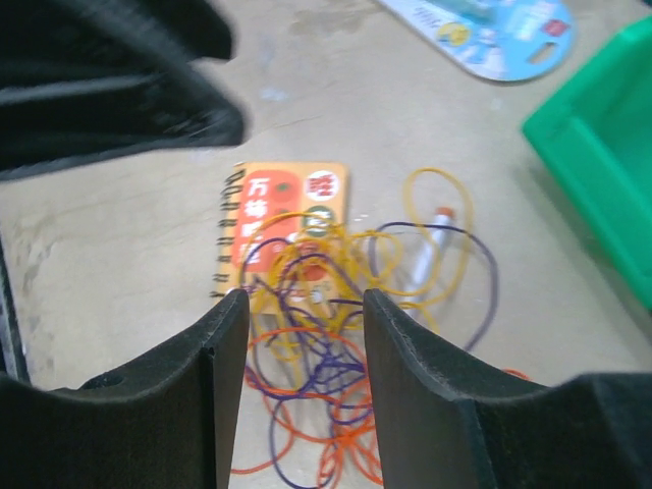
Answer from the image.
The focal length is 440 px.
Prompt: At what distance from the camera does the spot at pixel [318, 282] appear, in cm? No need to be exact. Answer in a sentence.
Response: In this image, the depth of the spot at pixel [318, 282] is roughly 28 centimeters.

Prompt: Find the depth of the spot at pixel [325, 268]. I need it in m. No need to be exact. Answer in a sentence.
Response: Measured from the camera, the spot at pixel [325, 268] is 0.28 meters away.

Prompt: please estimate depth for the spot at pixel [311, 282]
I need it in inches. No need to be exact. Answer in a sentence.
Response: The spot at pixel [311, 282] has a depth from the camera of 11 inches.

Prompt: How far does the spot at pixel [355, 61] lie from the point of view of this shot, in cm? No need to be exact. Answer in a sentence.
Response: Measured from the camera, the spot at pixel [355, 61] is 33 centimeters away.

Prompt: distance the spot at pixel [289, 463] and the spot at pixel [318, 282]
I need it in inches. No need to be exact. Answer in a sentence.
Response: The distance separating the spot at pixel [289, 463] and the spot at pixel [318, 282] is roughly 4 inches.

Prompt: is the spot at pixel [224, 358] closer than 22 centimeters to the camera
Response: yes

